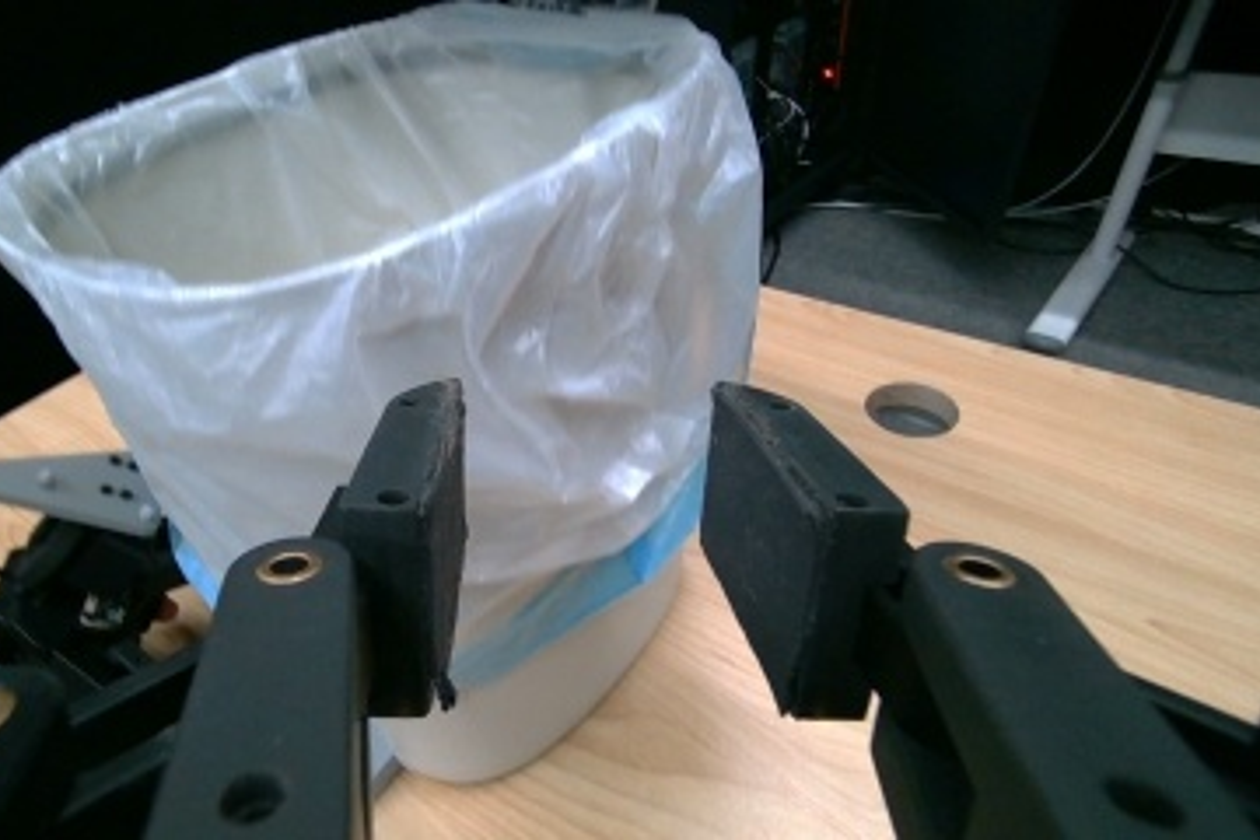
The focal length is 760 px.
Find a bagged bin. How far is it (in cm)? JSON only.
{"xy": [397, 316], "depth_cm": 15.5}
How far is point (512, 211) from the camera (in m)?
0.160
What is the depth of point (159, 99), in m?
0.273
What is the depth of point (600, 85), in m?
0.265
